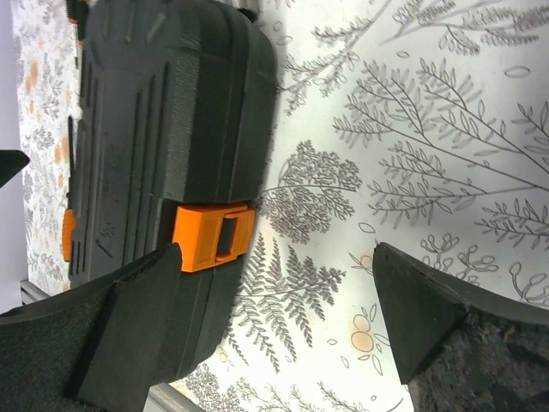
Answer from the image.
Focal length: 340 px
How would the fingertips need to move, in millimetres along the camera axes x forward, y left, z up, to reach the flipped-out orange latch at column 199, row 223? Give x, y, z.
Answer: 30, 41, 11
